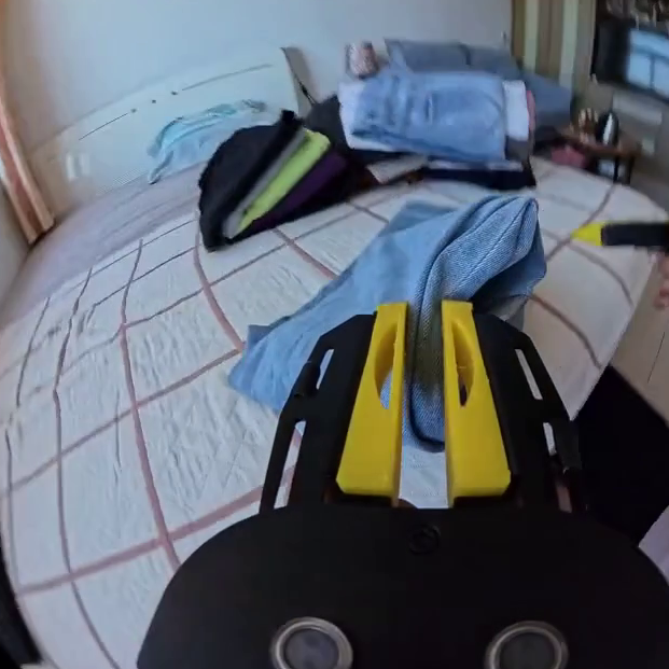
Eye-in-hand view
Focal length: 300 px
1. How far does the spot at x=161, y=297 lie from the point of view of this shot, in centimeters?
59.9 cm
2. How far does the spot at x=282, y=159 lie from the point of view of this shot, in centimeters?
61.0 cm
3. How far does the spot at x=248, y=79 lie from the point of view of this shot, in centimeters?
169.0 cm
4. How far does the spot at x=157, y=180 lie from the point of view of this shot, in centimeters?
143.6 cm
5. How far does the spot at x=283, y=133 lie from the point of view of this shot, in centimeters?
55.3 cm
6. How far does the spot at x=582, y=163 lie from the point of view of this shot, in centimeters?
143.5 cm
